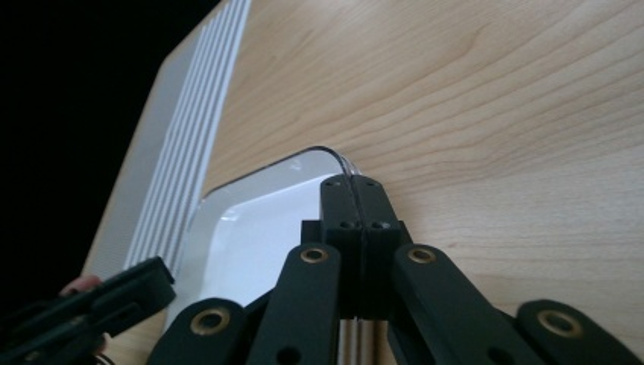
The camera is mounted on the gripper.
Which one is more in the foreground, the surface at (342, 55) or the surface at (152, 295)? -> surface at (152, 295)
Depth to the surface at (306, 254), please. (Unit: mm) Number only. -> 71
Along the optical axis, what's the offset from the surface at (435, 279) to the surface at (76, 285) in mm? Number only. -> 168
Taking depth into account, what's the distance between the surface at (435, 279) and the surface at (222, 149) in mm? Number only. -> 292
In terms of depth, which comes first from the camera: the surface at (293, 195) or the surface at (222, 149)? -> surface at (293, 195)
